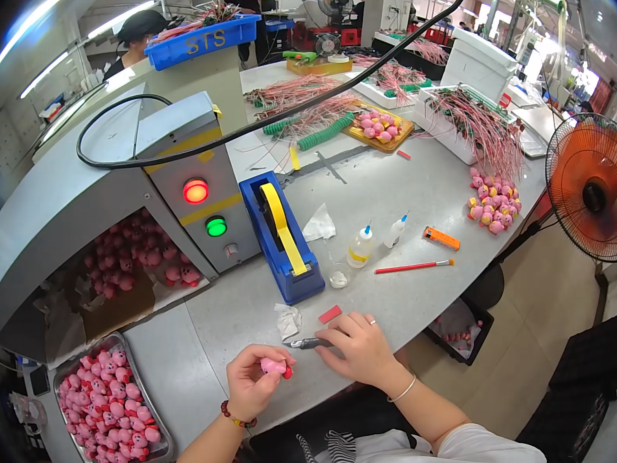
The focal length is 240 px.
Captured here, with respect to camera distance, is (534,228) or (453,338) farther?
(453,338)

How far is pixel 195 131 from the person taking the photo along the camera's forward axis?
19.2 centimetres

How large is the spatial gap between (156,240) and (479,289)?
4.793 feet

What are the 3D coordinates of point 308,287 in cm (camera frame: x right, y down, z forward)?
(0.0, 8.3, 35.6)

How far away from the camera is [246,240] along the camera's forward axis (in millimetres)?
384

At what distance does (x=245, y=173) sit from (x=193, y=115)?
1.173 ft

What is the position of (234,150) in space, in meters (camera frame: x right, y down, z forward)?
(-0.195, -0.212, 0.585)

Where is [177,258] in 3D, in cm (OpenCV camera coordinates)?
(-23.5, 4.6, 38.4)

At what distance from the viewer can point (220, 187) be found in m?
0.26

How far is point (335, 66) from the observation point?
2.788 feet

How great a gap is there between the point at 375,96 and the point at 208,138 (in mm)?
713

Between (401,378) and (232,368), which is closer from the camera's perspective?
(232,368)

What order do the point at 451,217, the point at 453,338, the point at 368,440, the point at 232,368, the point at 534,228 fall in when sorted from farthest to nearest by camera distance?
the point at 453,338 > the point at 534,228 > the point at 451,217 > the point at 368,440 > the point at 232,368

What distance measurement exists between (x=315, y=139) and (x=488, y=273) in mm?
1256

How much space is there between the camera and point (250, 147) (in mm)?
590

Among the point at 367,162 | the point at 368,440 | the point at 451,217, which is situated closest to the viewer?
the point at 368,440

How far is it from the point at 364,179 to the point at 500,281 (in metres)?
1.24

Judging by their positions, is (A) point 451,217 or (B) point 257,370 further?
(A) point 451,217

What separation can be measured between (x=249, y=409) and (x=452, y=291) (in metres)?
0.39

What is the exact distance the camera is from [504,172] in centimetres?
51.6

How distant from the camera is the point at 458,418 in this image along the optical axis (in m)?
0.24

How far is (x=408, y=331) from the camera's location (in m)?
0.35

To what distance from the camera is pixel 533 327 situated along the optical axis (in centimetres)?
96.4
